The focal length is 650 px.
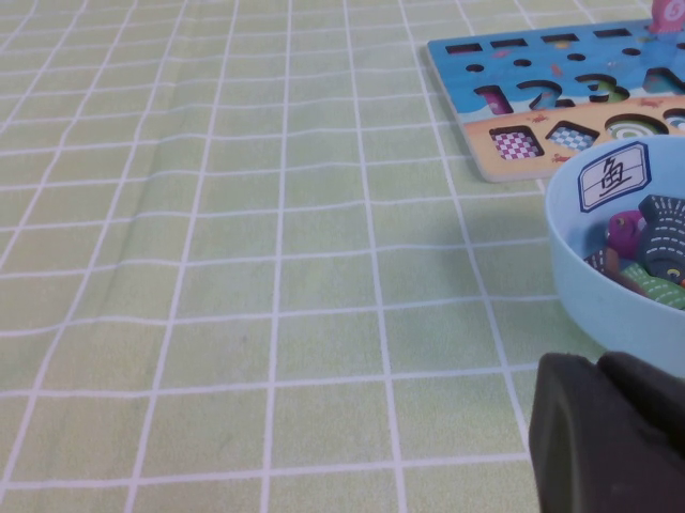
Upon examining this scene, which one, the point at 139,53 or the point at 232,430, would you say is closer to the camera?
the point at 232,430

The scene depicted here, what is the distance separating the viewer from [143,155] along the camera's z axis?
1.349ft

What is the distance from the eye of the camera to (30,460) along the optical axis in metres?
0.251

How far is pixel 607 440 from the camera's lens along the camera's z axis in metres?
0.081

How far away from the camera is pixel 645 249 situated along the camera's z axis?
0.939ft

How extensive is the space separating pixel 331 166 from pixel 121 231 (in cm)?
12.4

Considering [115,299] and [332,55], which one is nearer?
[115,299]

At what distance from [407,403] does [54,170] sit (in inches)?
10.90

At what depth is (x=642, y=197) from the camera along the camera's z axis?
0.314 meters

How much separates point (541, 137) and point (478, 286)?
131 millimetres

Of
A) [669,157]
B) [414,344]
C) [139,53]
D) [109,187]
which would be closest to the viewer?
[414,344]

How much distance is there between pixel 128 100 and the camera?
1.533ft

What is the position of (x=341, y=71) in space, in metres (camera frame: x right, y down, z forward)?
(-0.001, -0.142, 0.479)

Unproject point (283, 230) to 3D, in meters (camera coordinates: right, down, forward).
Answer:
(-0.032, -0.018, 0.344)

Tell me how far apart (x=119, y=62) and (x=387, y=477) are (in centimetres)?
41.7

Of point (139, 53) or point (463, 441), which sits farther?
point (139, 53)

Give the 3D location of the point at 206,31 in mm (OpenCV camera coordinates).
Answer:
(-116, -196, 551)

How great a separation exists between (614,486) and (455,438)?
0.595 feet

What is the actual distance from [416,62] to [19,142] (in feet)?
0.918

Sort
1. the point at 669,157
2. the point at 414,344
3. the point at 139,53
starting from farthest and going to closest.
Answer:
the point at 139,53 > the point at 669,157 > the point at 414,344

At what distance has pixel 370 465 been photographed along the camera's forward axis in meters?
0.239

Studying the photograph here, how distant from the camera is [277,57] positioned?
1.653 feet

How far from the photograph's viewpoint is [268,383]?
0.885ft
